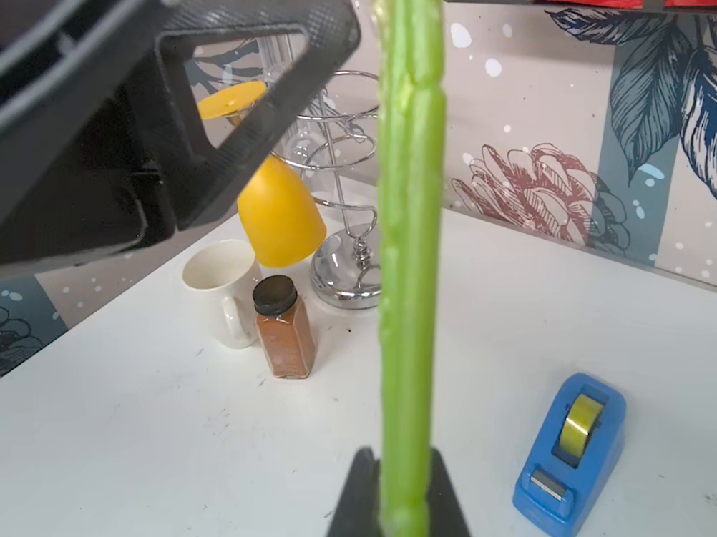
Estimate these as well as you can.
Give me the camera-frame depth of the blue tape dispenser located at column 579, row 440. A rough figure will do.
About 0.39 m.
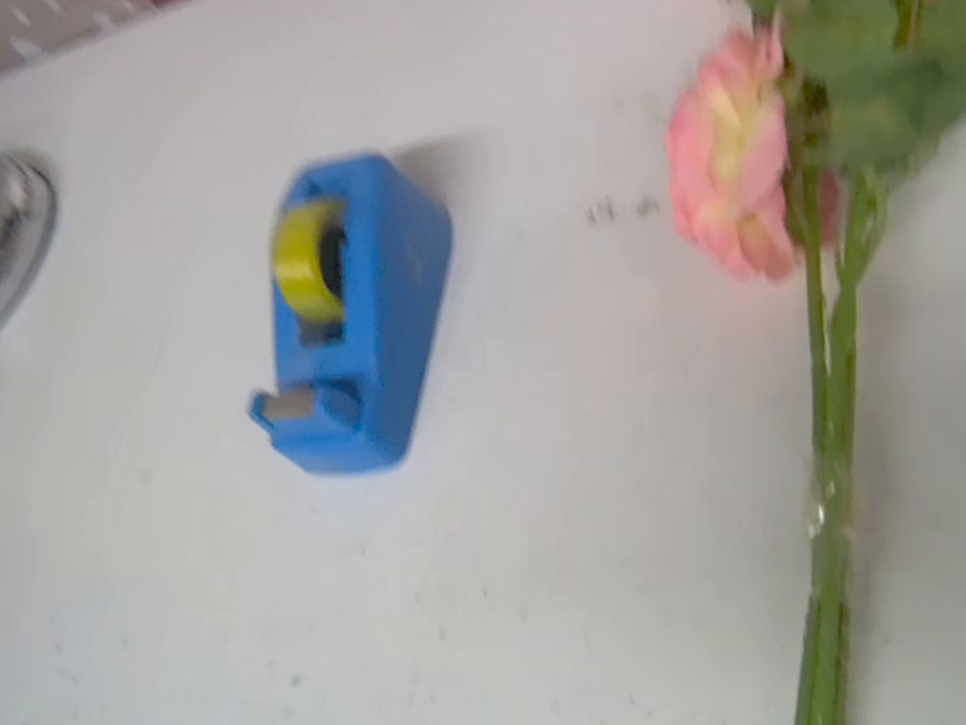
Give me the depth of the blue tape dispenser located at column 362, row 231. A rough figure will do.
About 0.33 m.
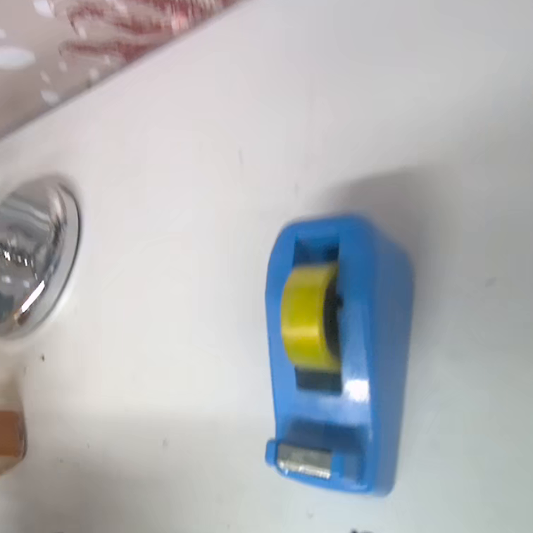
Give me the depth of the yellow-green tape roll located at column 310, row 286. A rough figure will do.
About 0.20 m.
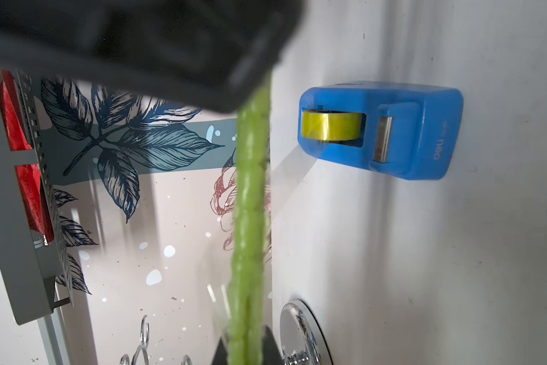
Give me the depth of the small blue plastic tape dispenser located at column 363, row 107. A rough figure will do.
About 0.18 m.
